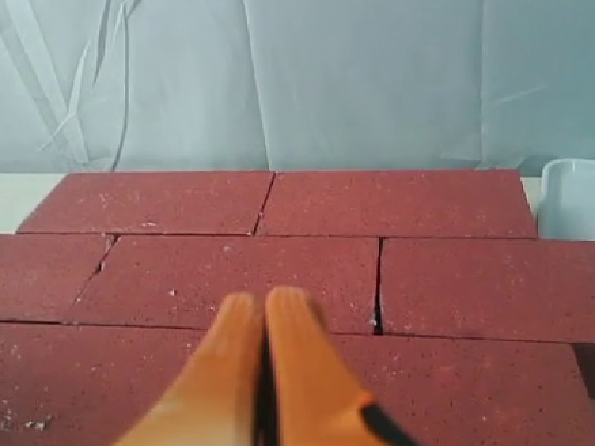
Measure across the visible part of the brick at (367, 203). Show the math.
Actual size ≈ 23.5 cm
Edge pixels: (266, 203), (526, 203)
Size in pixels = 526 - 266 = 260 px
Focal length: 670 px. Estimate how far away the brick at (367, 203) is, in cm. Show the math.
Depth = focal length * actual size / size in pixels = 670 * 23.5 / 260 = 60.6 cm
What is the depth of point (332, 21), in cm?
72.0
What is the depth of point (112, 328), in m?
0.505
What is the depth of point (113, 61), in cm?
80.1
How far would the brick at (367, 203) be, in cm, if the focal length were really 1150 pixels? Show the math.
Depth = focal length * actual size / size in pixels = 1150 * 23.5 / 260 = 103.9 cm
